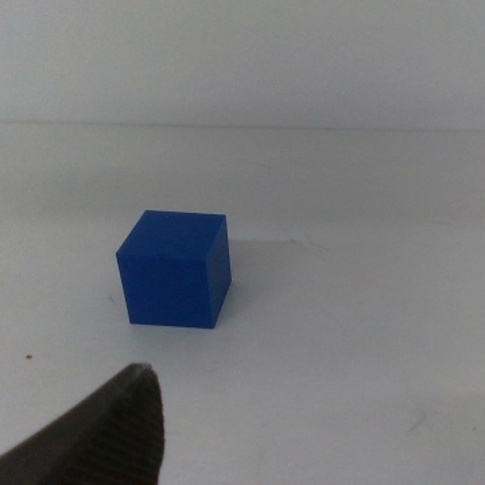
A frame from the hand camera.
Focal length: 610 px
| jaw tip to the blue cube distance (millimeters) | 235 |
